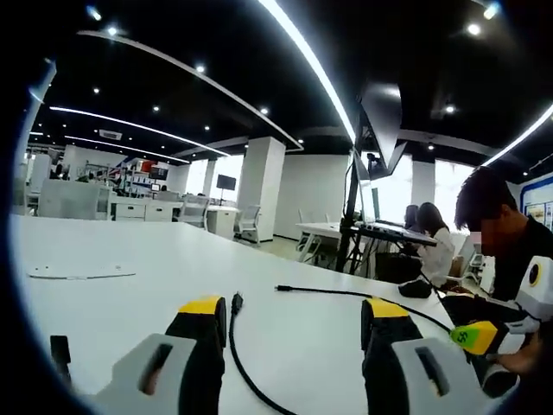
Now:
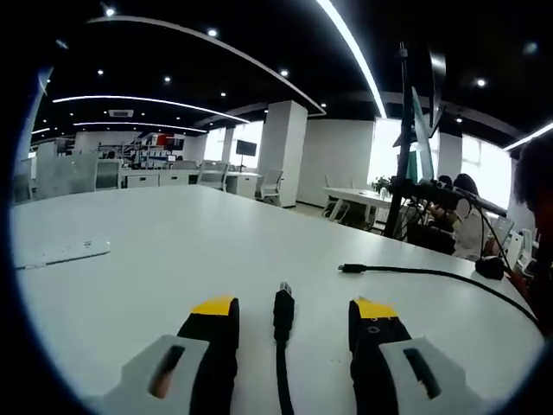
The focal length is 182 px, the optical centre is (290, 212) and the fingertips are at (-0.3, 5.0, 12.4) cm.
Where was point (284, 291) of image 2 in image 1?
[238, 295]
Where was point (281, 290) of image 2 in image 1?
[235, 294]
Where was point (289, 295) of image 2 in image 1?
[241, 297]
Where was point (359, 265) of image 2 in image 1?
[287, 286]
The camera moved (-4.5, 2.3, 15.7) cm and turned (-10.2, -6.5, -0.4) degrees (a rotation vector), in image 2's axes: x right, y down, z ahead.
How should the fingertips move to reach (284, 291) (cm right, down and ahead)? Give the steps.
Same point in image 1: (238, 295)
Lens distortion: too large to triangulate
Depth ≈ 13.0 cm
Right of the camera ≈ -0.5 cm
Down from the camera ≈ 6.1 cm
From the fingertips = (right, down, depth) - fingertips = (-0.5, 6.1, 13.0) - (-0.3, 5.0, 12.4) = (-0.2, 1.1, 0.6) cm
Between the fingers? maybe
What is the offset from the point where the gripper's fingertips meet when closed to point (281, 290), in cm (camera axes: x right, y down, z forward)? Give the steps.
Same point in image 1: (235, 294)
Lens distortion: too large to triangulate
Depth ≈ 13.1 cm
Right of the camera ≈ -0.7 cm
Down from the camera ≈ 6.0 cm
From the fingertips = (right, down, depth) - fingertips = (-0.7, 6.0, 13.1) - (-0.3, 5.0, 12.4) = (-0.4, 1.0, 0.7) cm
Between the fingers? maybe
